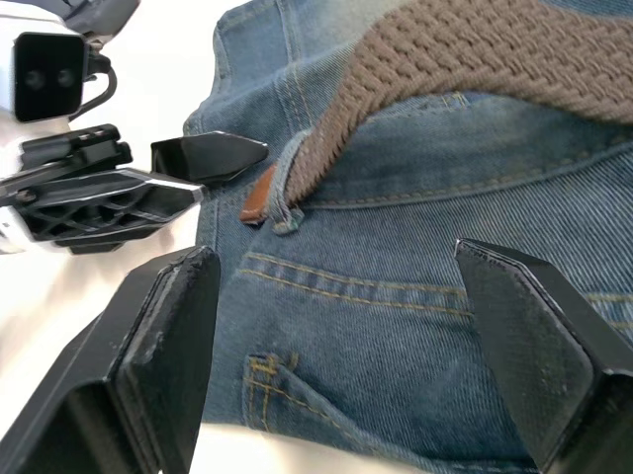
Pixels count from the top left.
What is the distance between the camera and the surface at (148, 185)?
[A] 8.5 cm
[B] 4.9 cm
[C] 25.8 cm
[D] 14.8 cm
[D] 14.8 cm
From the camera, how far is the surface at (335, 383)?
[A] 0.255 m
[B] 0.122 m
[B] 0.122 m
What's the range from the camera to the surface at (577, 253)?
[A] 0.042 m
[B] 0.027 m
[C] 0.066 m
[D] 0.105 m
[D] 0.105 m
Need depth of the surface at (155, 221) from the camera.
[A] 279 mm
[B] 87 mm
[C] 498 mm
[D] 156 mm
[D] 156 mm
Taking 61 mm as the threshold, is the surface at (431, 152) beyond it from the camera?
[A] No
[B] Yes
[B] Yes
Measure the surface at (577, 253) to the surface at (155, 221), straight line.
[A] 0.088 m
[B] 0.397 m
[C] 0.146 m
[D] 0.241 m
[C] 0.146 m
